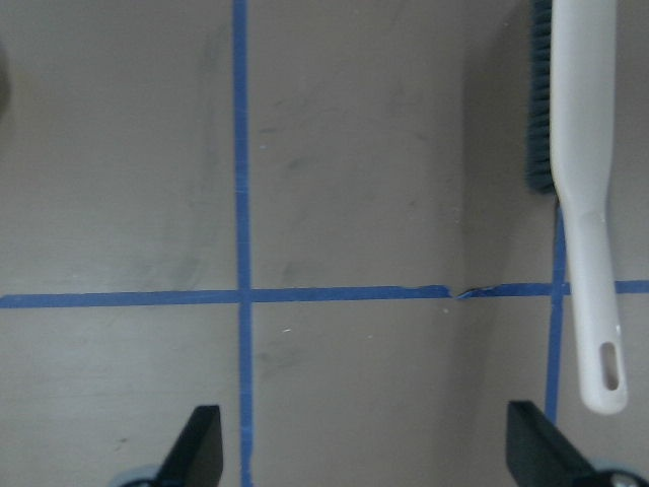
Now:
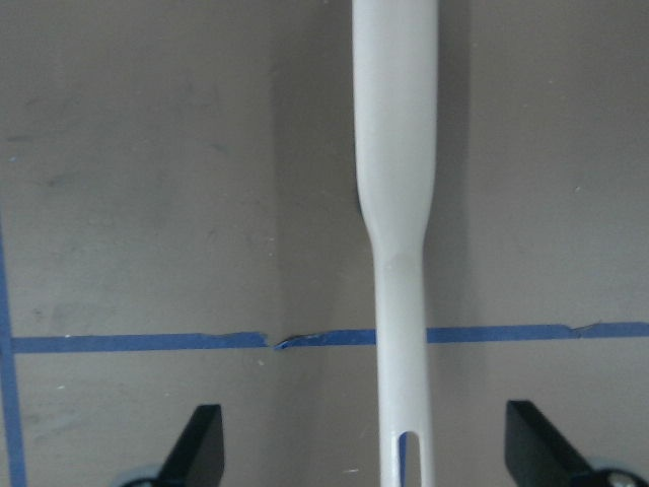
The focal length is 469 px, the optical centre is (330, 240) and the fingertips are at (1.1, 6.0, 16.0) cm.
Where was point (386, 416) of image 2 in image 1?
[587, 331]
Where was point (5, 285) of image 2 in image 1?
[249, 246]
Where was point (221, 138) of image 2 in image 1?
[422, 130]
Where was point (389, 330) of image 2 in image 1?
[586, 267]
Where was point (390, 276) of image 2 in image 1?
[584, 227]
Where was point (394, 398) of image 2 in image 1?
[594, 317]
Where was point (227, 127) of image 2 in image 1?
[427, 121]
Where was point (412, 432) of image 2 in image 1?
[609, 342]
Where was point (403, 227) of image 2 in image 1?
[592, 190]
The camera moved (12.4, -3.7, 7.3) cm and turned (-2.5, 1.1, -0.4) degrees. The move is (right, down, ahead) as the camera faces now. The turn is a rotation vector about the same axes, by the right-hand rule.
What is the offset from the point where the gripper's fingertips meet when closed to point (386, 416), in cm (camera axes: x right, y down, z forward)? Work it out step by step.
In image 1: (587, 331)
Lens distortion: small
Corrected for the turn = (587, 331) rotated by (2.5, -1.1, 0.4) degrees = (573, 311)
Parallax in x = 573 - 386 = 187 px
Pixels from centre = 573 - 330 = 243 px
Depth = (focal length · move right - pixels from centre · move ahead) / parallax = (469 · 12.4 - 243 · 7.3) / 187 = (5815.6 - 1773.9) / 187 = 4041.7 / 187 = 21.6 cm
Right of the camera = (x - centre x) · depth / focal length = (386 - 330) · 21.6 / 469 = 2.6 cm
Down from the camera = (y - centre y) · depth / focal length = (416 - 240) · 21.6 / 469 = 8.1 cm
From the fingertips = (right, down, depth) - fingertips = (2.6, 8.1, 21.6) - (1.1, 6.0, 16.0) = (1.5, 2.1, 5.6) cm
Between the fingers? no
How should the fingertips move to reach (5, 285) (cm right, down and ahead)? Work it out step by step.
In image 1: (249, 246)
Lens distortion: small
Corrected for the turn = (249, 246) rotated by (2.5, -1.1, 0.4) degrees = (240, 225)
Parallax in x = 240 - 5 = 235 px
Pixels from centre = 240 - 330 = -90 px
Depth = (focal length · move right - pixels from centre · move ahead) / parallax = (469 · 12.4 - (-90) · 7.3) / 235 = (5815.6 - (-657)) / 235 = 6472.6 / 235 = 27.5 cm
Right of the camera = (x - centre x) · depth / focal length = (5 - 330) · 27.5 / 469 = -19.1 cm
Down from the camera = (y - centre y) · depth / focal length = (285 - 240) · 27.5 / 469 = 2.6 cm
From the fingertips = (right, down, depth) - fingertips = (-19.1, 2.6, 27.5) - (1.1, 6.0, 16.0) = (-20.2, -3.4, 11.5) cm
Between the fingers? no
